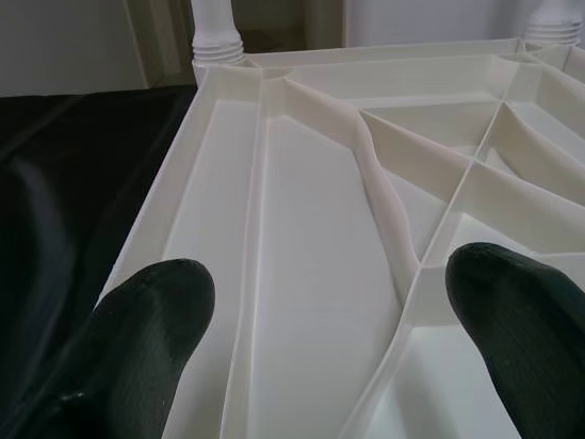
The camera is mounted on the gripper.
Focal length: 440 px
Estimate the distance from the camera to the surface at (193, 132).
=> 262mm
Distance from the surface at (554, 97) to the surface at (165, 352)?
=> 327mm
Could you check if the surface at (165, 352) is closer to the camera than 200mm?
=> yep
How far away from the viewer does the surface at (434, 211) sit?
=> 223mm
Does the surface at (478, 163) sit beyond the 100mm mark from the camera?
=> yep
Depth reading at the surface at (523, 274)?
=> 76mm
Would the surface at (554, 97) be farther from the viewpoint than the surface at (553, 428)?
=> yep
